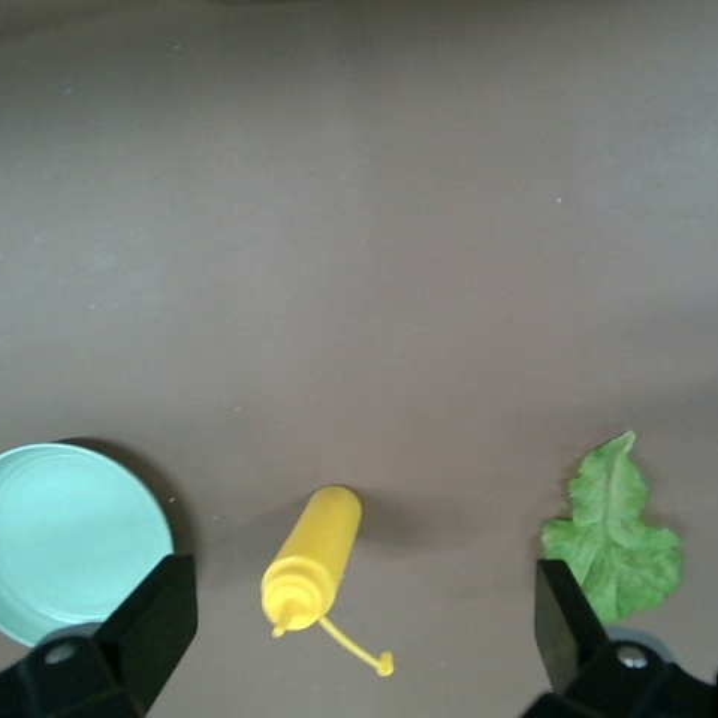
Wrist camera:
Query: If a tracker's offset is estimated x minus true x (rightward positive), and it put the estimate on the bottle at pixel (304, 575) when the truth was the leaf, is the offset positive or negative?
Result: Negative
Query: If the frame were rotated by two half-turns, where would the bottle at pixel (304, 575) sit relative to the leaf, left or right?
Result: Left
